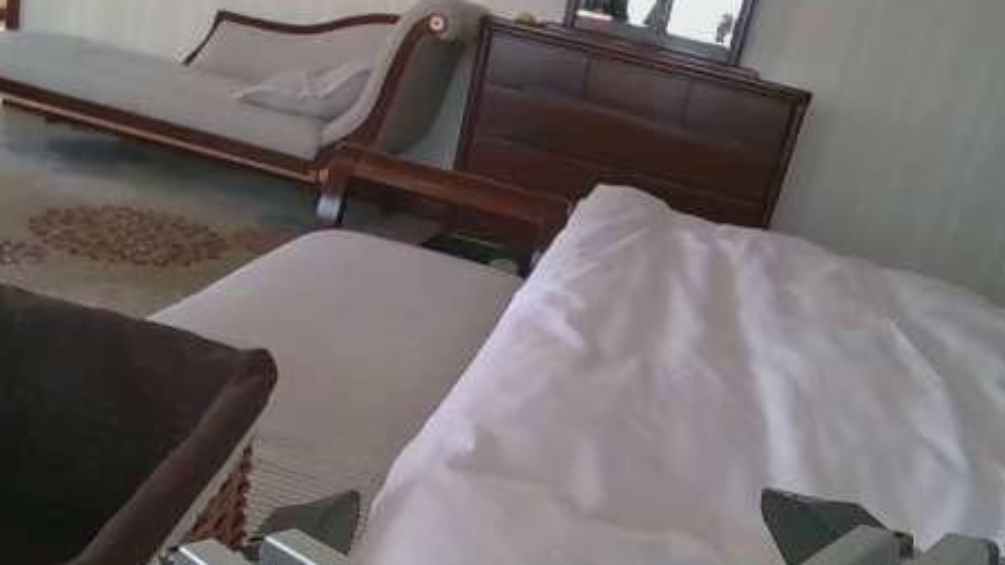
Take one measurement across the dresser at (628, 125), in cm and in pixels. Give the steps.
True size ≈ 112.4 cm
Edges: (471, 90), (787, 161)
Apparent size = √((787 - 471)² + (161 - 90)²) = 324 px
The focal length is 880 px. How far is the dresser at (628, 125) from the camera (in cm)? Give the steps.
Depth = focal length × true size / apparent size = 880 × 112.4 / 324 = 305.3 cm
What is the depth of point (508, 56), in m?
3.07
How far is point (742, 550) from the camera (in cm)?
57.5
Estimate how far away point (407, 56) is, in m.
2.86
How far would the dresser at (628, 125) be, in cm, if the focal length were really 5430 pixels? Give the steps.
Depth = focal length × true size / apparent size = 5430 × 112.4 / 324 = 1883.7 cm
